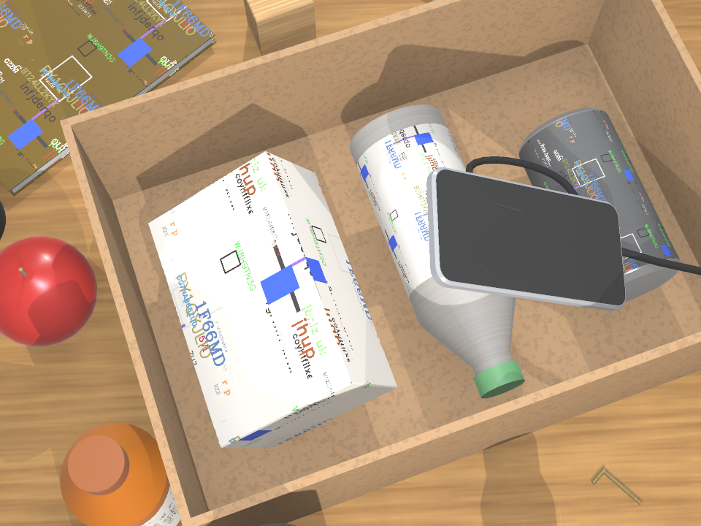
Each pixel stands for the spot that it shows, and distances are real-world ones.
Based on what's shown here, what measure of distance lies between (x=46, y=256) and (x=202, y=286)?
10.4 centimetres

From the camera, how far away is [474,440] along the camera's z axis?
0.65 metres

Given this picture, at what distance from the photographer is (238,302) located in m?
0.66

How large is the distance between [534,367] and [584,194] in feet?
0.40

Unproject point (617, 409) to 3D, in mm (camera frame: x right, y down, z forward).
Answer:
(177, 97, 717)

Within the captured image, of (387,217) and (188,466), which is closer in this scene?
(188,466)

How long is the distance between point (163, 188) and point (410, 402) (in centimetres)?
23.3

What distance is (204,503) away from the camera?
2.236 feet

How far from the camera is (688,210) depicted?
73.5 cm

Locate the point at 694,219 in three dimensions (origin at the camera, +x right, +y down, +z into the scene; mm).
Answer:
(233, -29, 729)

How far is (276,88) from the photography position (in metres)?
0.70

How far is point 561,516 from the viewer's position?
69.4 cm

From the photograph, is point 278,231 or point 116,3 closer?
point 278,231

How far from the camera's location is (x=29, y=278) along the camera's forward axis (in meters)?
0.68

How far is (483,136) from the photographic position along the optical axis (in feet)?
2.56

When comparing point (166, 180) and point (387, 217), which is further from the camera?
point (166, 180)

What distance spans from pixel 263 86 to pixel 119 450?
256 millimetres

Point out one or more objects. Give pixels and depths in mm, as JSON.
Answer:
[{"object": "bottle", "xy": [117, 479], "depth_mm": 567}]
